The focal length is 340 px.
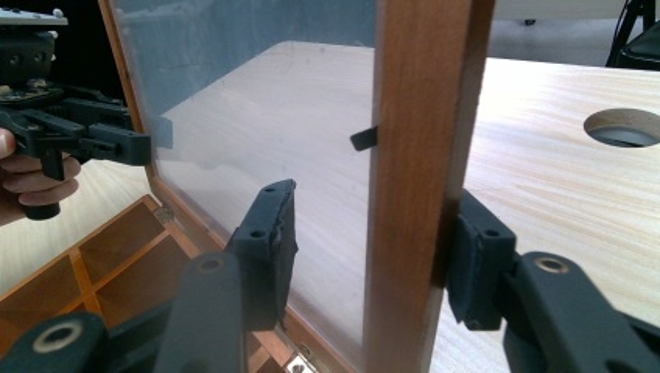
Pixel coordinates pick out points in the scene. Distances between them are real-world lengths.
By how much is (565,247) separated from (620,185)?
0.07 metres

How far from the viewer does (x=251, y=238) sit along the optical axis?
6.9 cm

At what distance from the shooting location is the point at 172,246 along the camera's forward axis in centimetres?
23.8

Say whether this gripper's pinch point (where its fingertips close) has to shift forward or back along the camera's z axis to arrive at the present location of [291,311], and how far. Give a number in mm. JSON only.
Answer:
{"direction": "forward", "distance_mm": 38}

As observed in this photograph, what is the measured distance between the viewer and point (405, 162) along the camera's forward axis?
67 millimetres

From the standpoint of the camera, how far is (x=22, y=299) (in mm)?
241

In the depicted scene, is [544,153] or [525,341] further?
[544,153]

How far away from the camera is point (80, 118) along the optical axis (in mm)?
271

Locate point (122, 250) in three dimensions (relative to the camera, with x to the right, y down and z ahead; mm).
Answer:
(-163, 51, 265)

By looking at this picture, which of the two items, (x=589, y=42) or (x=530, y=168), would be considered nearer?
(x=530, y=168)

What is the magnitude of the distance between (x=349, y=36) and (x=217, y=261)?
0.05 meters

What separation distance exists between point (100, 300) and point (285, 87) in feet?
0.68

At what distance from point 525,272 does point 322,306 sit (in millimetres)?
71

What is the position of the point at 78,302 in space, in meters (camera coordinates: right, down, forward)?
(-0.158, 0.074, 0.212)

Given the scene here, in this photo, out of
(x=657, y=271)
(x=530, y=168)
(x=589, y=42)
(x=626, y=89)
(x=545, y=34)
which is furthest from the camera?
(x=545, y=34)

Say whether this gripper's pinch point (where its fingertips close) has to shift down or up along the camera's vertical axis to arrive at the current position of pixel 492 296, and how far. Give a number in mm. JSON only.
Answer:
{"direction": "down", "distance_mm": 17}

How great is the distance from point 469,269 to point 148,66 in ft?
0.69

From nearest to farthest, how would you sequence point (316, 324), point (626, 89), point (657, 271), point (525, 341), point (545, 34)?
1. point (525, 341)
2. point (316, 324)
3. point (657, 271)
4. point (626, 89)
5. point (545, 34)

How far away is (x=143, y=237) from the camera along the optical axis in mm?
272

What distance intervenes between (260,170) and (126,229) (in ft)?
0.65

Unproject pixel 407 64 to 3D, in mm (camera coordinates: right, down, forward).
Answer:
(14, -22, 60)

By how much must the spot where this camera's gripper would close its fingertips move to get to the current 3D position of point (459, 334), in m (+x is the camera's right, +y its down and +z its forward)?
(0.062, 0.075, 0.071)

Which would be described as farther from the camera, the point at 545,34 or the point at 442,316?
the point at 545,34

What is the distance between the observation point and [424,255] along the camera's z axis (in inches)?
2.82

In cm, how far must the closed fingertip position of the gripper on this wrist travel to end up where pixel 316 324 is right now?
5.1

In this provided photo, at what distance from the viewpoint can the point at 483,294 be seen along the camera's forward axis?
0.07 meters

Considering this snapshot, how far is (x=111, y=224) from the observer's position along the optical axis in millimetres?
268
